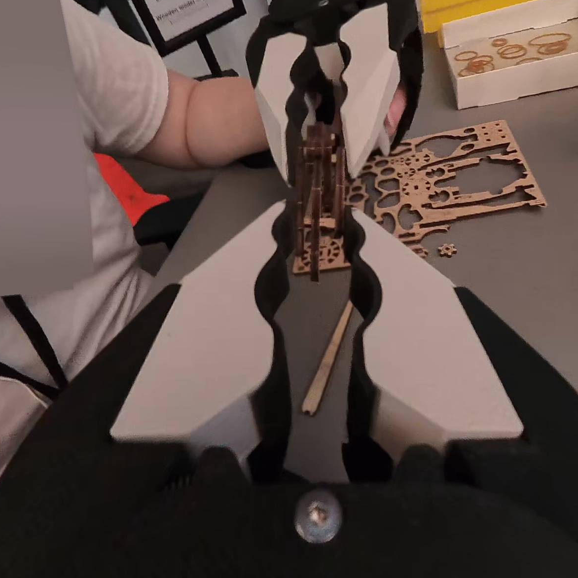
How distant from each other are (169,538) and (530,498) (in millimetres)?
48

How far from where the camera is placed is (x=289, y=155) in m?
0.165

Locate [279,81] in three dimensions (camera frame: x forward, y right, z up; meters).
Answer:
(0.185, -0.004, 0.104)

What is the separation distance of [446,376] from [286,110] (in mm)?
145

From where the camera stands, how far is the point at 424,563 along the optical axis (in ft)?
0.162

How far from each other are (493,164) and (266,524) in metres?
0.331

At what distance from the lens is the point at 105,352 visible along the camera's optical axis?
0.275 feet

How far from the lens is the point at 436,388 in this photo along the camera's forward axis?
7.1 centimetres

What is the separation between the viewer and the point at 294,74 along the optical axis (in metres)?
0.190

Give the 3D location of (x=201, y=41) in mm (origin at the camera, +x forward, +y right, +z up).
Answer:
(873, -196, 581)

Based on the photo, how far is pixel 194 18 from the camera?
0.823 metres

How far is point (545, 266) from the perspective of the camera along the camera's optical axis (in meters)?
0.227

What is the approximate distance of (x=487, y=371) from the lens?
2.86 inches

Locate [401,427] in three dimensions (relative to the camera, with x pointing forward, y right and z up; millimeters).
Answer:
(70, 20, -23)

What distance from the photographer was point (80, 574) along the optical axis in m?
0.052
